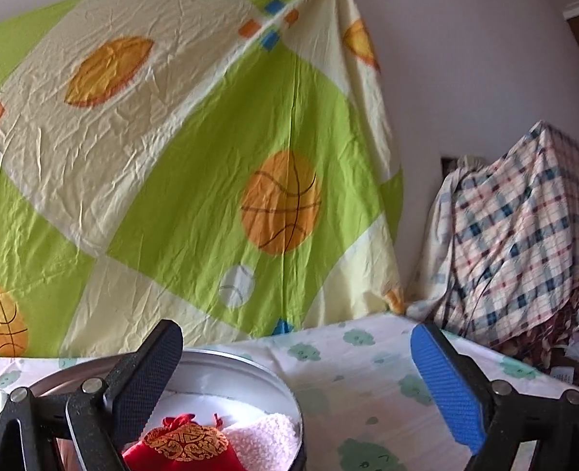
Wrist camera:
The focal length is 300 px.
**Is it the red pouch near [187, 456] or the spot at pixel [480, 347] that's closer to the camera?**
The red pouch near [187, 456] is closest.

